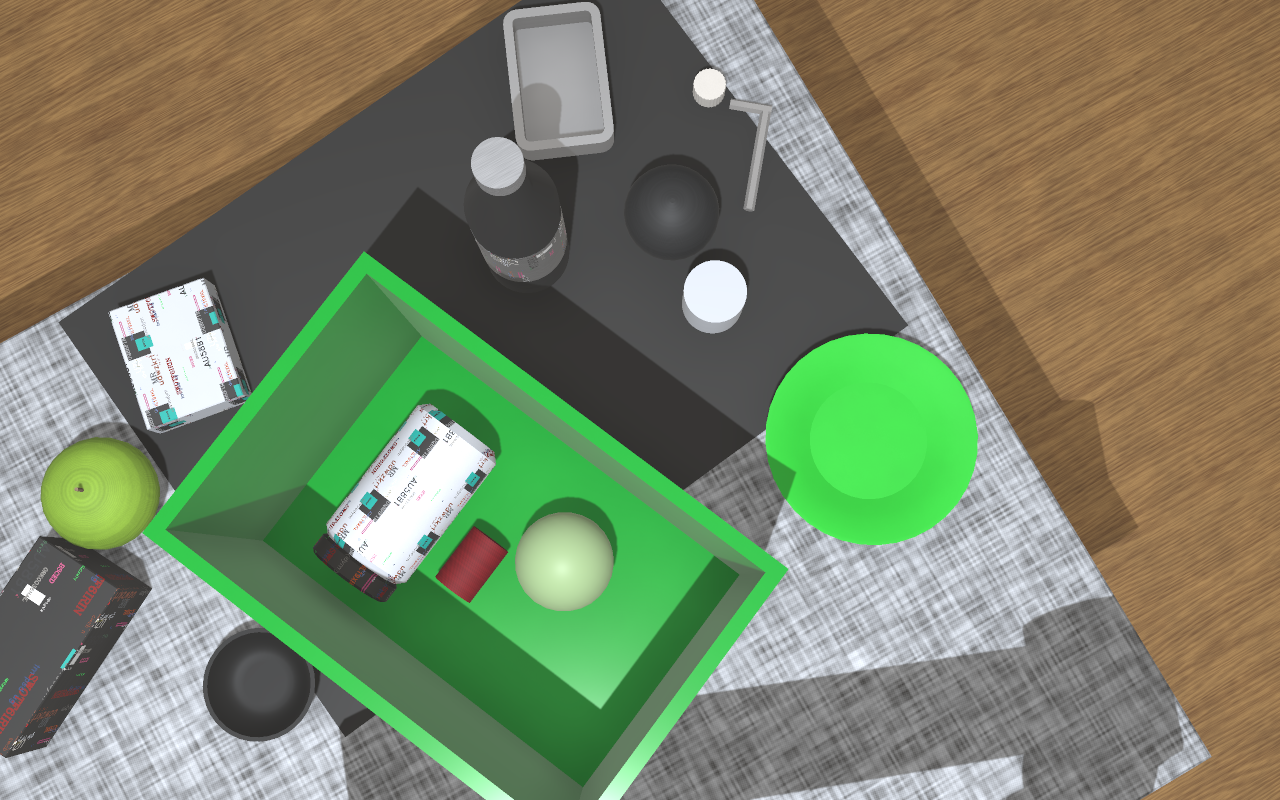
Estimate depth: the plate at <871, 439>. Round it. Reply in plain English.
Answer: From the viewpoint of this photo, the plate at <871, 439> is 1.06 m away.
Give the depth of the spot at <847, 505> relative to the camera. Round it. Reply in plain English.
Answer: The image puts the spot at <847, 505> at a depth of 1.05 m.
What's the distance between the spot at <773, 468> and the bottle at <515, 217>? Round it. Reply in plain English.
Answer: The distance of the spot at <773, 468> from the bottle at <515, 217> is about 0.27 m.
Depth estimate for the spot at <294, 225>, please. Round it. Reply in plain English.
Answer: The depth of the spot at <294, 225> is 1.08 m.
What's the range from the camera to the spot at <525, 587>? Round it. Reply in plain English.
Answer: By my estimate, the spot at <525, 587> is 1.00 m from the camera.
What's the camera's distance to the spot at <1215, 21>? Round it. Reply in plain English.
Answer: In camera coordinates, the spot at <1215, 21> has a depth of 1.98 m.
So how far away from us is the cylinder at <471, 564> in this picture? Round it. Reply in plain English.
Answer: Relative to the camera, the cylinder at <471, 564> sits at a depth of 1.02 m.
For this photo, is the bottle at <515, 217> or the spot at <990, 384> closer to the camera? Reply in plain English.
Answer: Between the bottle at <515, 217> and the spot at <990, 384>, the one that comes first in depth is the bottle at <515, 217>.
